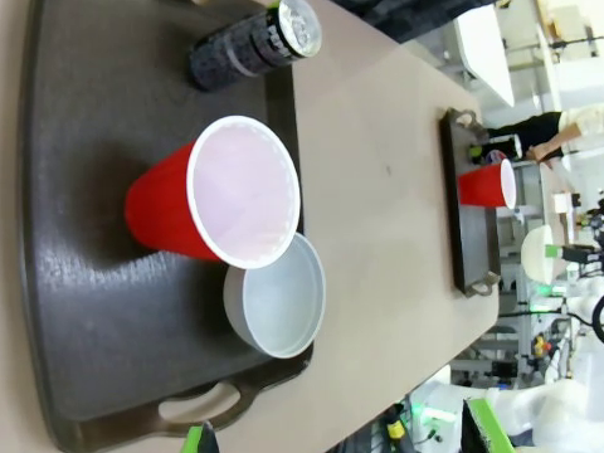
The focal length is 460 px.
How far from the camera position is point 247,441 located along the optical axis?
1.415ft

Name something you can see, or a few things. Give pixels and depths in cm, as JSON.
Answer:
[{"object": "can", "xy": [254, 43], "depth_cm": 37.1}, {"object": "bowl", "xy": [276, 296], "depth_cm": 44.4}, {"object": "red cup", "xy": [213, 206], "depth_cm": 35.1}]

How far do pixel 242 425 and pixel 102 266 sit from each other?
21.9 cm

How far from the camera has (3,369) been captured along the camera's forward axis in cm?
25.7

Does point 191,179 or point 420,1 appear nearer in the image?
point 191,179

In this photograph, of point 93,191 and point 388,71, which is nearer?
point 93,191

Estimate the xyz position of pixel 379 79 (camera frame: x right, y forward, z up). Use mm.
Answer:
(125, 710, 239)

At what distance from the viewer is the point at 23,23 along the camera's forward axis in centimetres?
27.8

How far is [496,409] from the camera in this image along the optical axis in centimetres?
96.9

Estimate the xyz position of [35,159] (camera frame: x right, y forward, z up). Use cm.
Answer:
(-19.2, 29.0, 5.1)

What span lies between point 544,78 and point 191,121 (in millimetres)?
4141

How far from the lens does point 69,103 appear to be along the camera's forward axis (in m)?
0.31

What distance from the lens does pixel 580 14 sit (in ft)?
11.54

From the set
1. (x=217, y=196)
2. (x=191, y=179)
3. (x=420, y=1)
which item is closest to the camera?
(x=191, y=179)

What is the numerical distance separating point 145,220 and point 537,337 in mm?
2711

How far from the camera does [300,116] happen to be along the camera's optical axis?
54.5 cm

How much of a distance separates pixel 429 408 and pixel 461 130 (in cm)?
66.9

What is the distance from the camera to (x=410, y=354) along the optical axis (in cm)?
71.4
